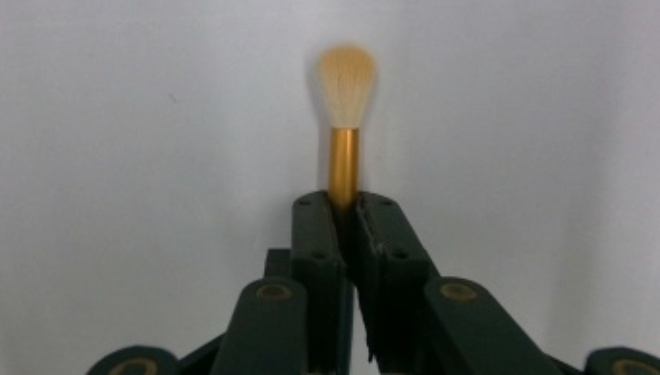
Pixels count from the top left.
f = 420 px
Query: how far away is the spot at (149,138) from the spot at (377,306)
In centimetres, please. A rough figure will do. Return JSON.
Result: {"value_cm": 7}
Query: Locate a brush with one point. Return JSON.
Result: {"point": [342, 115]}
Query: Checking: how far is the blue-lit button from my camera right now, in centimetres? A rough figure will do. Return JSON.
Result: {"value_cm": null}
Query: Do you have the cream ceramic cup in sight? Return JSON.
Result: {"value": false}
